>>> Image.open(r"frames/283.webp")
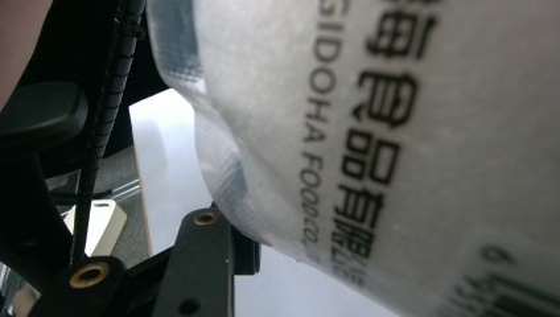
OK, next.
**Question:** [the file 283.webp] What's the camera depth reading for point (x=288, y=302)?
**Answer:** Approximately 0.181 meters.

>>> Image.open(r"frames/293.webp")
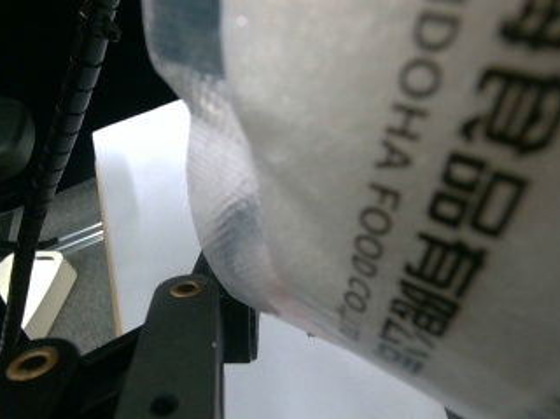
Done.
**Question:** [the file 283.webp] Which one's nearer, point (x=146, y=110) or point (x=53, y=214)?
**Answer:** Point (x=53, y=214) is the nearer one.

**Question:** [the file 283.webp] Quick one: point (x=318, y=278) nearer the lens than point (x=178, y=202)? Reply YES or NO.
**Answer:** YES

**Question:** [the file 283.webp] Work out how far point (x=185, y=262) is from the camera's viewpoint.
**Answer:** About 0.070 meters.

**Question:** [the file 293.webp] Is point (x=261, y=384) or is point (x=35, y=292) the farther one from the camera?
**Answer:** Point (x=35, y=292), it's more distant.

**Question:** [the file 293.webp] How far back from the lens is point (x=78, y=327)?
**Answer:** About 1.009 meters from the camera.

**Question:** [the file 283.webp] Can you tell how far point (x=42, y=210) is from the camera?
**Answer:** 0.271 meters from the camera.

